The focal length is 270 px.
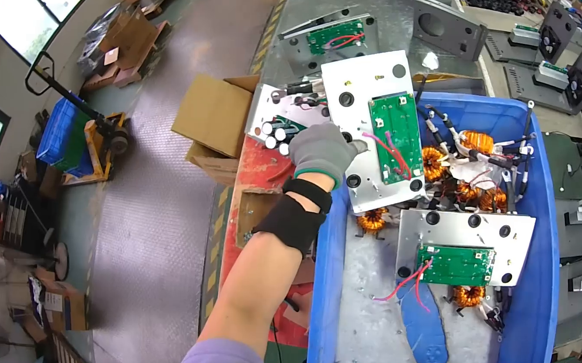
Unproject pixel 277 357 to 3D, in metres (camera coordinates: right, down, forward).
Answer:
(-0.044, 0.396, 0.507)

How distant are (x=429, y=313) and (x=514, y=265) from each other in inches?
8.23

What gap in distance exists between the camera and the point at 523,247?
1.141ft

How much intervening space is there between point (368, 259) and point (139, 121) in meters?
2.44

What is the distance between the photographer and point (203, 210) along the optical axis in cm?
169.2

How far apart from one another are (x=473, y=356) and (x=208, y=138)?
1.11 meters

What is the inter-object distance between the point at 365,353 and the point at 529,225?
1.416 feet

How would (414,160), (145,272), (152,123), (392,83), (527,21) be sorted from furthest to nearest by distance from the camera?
(152,123) > (145,272) > (527,21) > (414,160) > (392,83)

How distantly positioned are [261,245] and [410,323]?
40.7 cm

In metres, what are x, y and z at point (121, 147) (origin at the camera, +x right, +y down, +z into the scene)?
(-1.616, -0.303, 2.129)

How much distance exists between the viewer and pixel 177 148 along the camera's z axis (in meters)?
1.96

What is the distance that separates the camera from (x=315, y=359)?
0.34m

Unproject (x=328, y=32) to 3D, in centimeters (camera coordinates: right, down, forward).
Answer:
(8.9, -40.2, 63.3)

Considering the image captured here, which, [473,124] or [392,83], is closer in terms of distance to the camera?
[392,83]

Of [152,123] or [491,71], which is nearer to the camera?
[491,71]

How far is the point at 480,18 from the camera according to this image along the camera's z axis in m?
0.69

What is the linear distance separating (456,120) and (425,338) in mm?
477

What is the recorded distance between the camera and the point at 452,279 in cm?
41.5

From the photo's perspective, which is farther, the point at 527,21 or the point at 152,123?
the point at 152,123

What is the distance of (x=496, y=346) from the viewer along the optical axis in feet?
1.22

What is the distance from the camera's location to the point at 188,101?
1.03 meters

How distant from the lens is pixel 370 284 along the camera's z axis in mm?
529

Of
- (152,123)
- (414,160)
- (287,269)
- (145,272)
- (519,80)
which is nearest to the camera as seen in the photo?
(287,269)
